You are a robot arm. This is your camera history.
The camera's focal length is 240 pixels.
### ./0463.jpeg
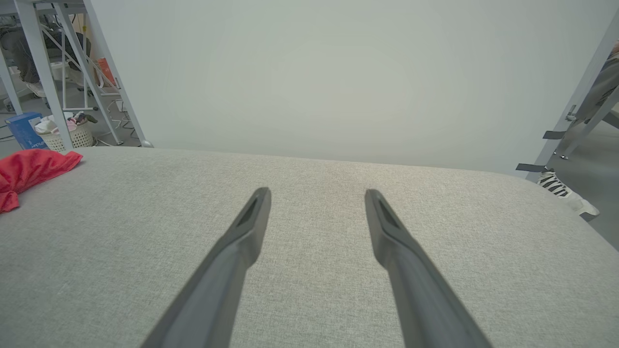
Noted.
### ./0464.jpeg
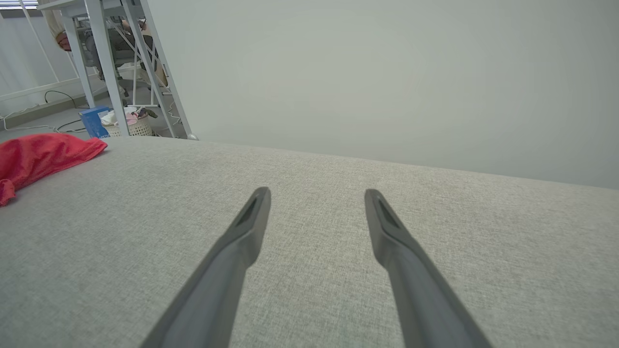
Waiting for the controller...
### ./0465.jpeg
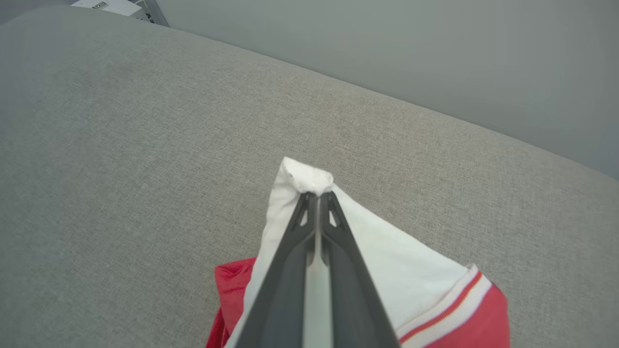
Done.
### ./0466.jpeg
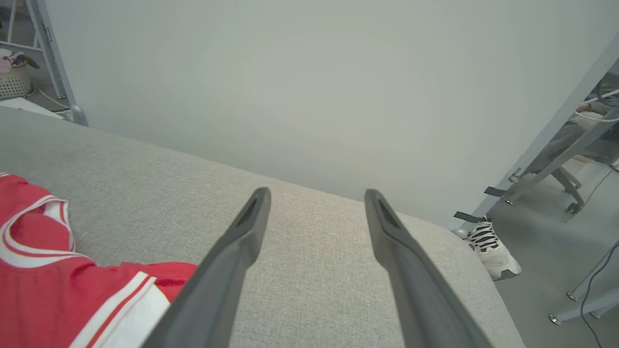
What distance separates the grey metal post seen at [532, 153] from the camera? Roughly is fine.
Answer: About 481 mm from the camera.
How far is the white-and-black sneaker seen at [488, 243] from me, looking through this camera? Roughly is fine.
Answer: Its depth is about 691 mm.
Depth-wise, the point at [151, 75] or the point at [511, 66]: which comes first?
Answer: Should be the point at [511, 66].
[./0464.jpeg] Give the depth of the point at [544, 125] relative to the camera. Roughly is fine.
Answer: Close to 382 mm.
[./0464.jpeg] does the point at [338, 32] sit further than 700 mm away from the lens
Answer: no
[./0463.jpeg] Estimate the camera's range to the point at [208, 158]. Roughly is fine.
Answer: Approximately 468 mm.
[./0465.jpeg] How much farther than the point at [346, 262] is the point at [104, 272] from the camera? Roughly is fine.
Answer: 122 mm behind.
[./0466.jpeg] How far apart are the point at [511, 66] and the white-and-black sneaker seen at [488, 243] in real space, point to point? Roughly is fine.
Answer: The distance is about 518 mm.
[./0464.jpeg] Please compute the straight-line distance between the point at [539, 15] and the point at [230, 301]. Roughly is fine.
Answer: My estimate is 499 mm.
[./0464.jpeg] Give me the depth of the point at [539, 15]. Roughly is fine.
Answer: It's about 314 mm away.
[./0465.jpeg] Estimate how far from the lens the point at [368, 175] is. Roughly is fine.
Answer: That's 233 mm.
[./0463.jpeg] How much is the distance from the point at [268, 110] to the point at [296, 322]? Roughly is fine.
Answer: About 542 mm apart.
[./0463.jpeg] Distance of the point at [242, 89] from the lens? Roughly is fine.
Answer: It's roughly 631 mm from the lens.
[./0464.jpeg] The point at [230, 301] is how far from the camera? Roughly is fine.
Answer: Somewhere near 67 mm.
